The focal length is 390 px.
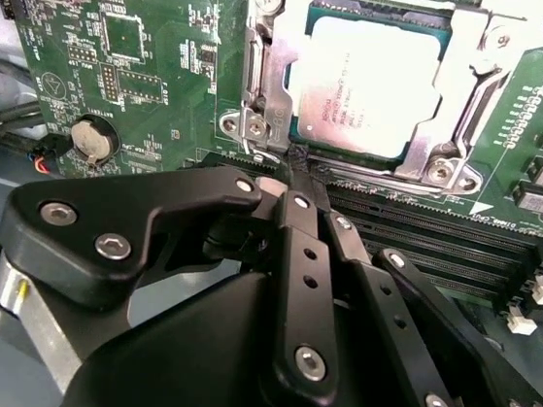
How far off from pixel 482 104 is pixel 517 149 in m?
0.024

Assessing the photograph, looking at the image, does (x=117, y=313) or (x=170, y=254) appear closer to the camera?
(x=117, y=313)

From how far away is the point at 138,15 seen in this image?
139 millimetres

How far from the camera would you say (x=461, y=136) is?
0.129 m

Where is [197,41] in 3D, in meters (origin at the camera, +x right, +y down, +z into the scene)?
(-0.027, -0.059, 0.139)

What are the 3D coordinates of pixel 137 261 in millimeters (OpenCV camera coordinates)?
(-25, 11, 71)

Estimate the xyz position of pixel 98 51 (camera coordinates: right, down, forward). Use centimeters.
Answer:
(-7.0, -6.1, 15.4)

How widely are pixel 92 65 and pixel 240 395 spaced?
0.149m

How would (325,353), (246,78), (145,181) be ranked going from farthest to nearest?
(246,78) > (145,181) > (325,353)

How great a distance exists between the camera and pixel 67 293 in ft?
0.224

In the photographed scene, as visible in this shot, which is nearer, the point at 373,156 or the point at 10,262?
the point at 10,262

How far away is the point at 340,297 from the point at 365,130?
0.203 feet

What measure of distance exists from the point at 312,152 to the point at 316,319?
8.8 centimetres

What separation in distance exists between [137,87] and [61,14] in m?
0.039

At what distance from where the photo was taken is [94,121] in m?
0.172

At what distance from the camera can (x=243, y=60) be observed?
0.138 meters

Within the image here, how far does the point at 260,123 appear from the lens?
0.144 m

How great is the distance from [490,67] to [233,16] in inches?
3.28

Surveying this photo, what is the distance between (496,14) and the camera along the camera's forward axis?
10.6cm

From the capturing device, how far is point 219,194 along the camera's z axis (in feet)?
0.332

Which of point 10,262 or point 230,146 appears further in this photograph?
point 230,146

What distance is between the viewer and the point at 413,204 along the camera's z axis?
0.155 metres

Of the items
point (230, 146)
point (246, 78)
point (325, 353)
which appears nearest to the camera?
point (325, 353)
